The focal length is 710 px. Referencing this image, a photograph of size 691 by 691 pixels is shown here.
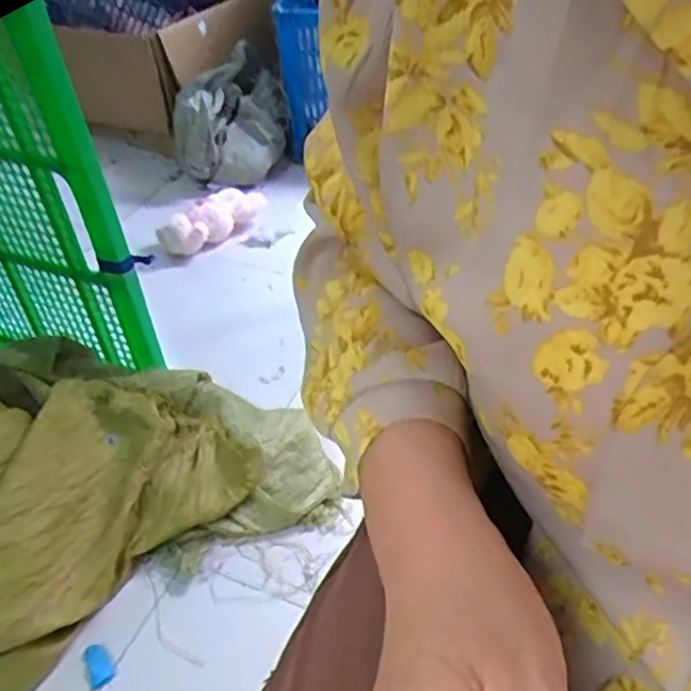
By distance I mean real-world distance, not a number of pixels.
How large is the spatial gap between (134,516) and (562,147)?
85.6cm

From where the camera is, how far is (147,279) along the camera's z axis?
52.44 inches

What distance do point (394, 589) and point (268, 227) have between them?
1330mm

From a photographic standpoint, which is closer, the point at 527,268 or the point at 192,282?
the point at 527,268

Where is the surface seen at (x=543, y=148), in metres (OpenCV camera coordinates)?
(0.061, -0.060, 0.217)

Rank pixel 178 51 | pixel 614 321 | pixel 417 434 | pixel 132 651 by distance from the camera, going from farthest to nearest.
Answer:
pixel 178 51, pixel 132 651, pixel 417 434, pixel 614 321

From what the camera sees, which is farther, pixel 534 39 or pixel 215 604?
pixel 215 604

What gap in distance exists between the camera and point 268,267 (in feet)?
4.814

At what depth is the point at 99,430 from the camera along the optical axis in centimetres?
100.7

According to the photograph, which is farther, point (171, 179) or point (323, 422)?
point (171, 179)

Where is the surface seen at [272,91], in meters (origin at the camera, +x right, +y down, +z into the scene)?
(-0.172, -0.600, 1.671)

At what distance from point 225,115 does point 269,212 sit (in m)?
0.261

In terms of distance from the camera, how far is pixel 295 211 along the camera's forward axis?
61.61 inches

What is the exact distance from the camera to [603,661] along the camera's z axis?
0.267 meters

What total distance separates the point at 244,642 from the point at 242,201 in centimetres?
95.8

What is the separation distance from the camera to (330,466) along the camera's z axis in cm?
99.6

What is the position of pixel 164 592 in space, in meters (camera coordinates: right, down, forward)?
(-0.231, 0.315, 0.904)

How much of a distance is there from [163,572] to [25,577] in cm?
16.6

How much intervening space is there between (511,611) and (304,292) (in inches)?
8.83

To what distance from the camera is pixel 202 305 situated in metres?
1.333

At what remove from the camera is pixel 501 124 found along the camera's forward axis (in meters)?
0.233

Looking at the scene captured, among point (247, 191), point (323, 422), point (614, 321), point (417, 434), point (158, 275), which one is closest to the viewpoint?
point (614, 321)

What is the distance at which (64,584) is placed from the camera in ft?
2.850
